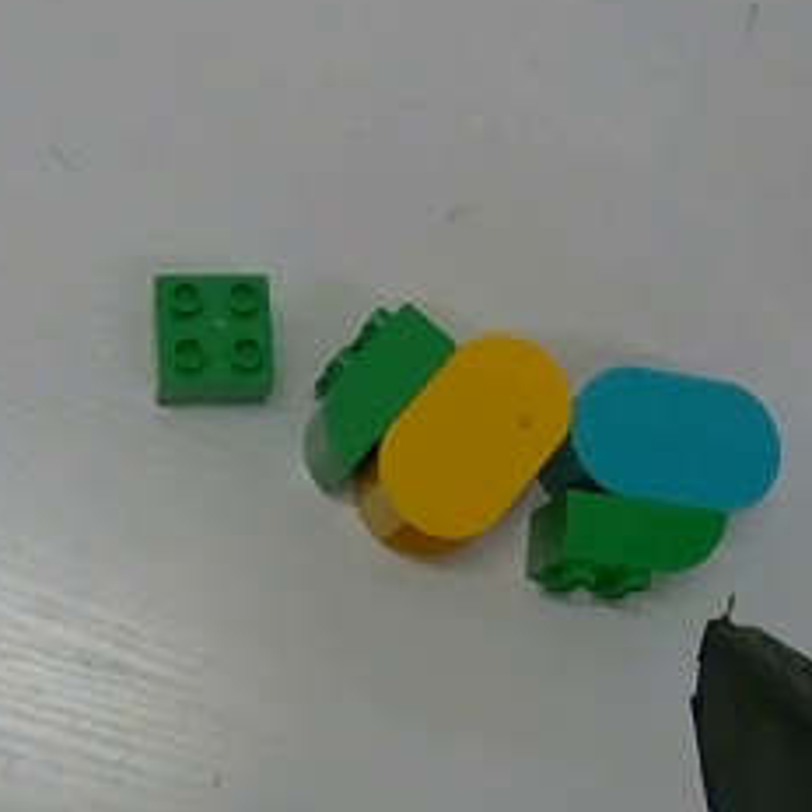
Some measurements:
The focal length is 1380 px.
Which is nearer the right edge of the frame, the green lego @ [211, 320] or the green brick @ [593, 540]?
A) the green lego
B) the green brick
B) the green brick
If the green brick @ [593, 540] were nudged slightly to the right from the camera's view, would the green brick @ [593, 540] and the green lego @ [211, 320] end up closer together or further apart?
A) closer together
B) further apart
B) further apart
